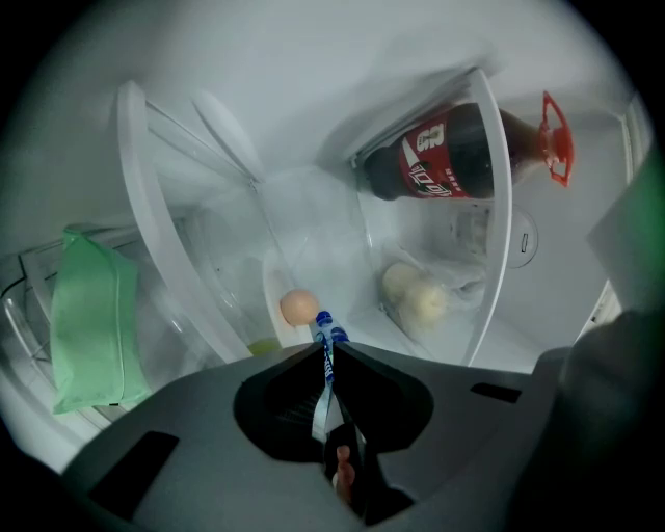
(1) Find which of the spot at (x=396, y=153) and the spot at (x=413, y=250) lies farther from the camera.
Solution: The spot at (x=413, y=250)
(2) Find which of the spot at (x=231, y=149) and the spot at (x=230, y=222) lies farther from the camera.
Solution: The spot at (x=230, y=222)
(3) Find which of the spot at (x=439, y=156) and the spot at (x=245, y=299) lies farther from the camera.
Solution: The spot at (x=245, y=299)
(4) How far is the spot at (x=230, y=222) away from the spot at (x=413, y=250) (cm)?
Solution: Roughly 41.0 centimetres
